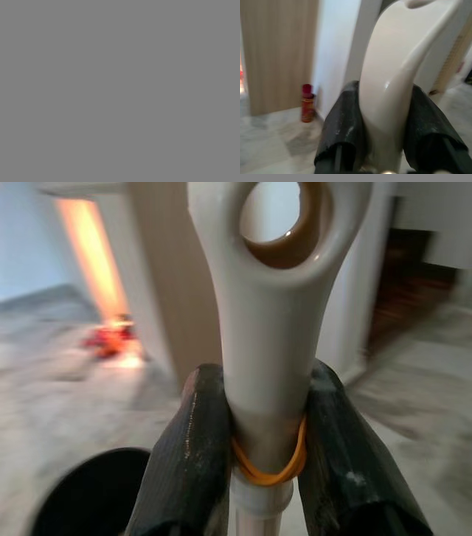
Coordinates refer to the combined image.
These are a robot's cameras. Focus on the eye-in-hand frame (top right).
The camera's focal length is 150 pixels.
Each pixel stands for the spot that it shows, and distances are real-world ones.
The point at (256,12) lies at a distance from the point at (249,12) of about 34 mm.
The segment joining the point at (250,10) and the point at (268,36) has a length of 155 mm.
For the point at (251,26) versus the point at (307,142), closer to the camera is the point at (251,26).
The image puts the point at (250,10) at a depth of 831 mm.
